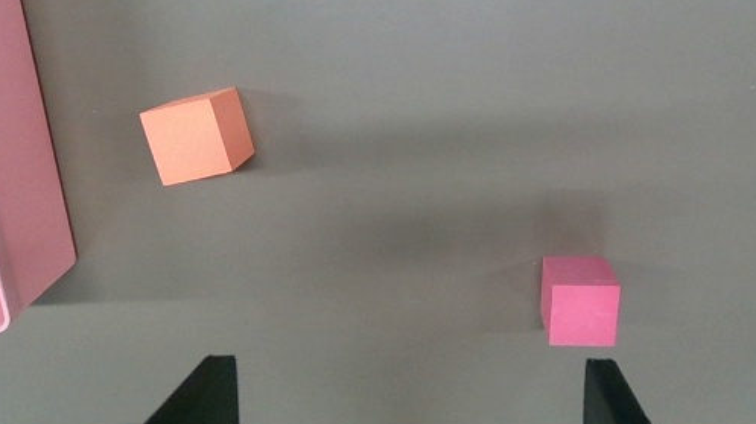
Input: I need to know whether the resting block at (578,286) is less than 70 cm from the hand's fingertips. Return a boolean.
Output: True
Input: where's the orange block at (196,134) from the tool tip, lateral vertical and depth
No need to be exact. Tell me briefly.
Output: Move 19 cm left, 5 cm up and 31 cm forward.
